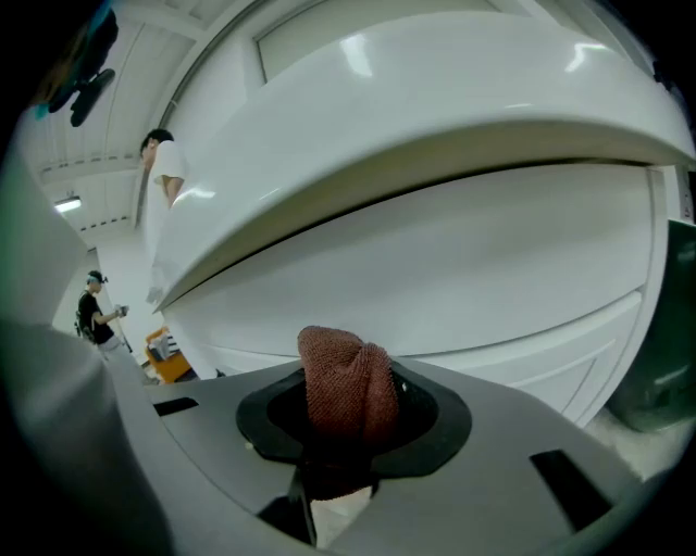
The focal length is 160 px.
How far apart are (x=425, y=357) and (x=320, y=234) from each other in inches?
3.73

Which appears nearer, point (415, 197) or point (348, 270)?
point (415, 197)

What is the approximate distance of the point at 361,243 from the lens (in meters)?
0.077

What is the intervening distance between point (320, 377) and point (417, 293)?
63 mm

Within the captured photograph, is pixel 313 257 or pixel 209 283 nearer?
pixel 313 257

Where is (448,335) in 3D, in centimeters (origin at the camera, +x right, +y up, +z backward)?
(5.3, -3.2, -8.0)

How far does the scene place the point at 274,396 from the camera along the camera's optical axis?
0.177 ft

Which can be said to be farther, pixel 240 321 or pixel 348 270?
pixel 240 321

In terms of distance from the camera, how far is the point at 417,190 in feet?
0.202

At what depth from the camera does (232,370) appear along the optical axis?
21.5 centimetres

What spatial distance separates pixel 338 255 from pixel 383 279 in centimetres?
2.5

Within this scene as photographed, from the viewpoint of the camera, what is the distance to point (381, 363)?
0.081 meters

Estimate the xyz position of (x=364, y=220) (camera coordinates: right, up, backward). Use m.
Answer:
(0.006, 0.025, -0.073)

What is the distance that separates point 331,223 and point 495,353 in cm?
12.1

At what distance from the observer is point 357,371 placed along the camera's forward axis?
0.076m

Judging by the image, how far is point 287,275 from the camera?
0.099 metres

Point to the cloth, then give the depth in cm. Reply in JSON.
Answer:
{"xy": [345, 383], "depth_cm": 7.1}

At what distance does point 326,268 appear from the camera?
0.088 metres
